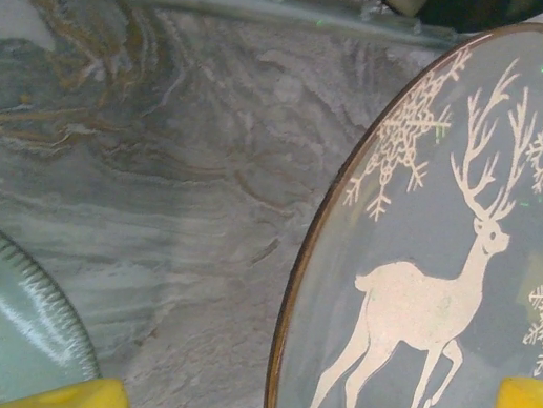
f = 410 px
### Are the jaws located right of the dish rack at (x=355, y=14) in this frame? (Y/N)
N

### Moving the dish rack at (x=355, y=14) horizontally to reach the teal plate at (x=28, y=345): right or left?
left

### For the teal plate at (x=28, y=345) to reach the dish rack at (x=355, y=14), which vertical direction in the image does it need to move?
up

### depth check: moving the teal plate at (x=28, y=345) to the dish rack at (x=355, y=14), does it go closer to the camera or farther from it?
farther

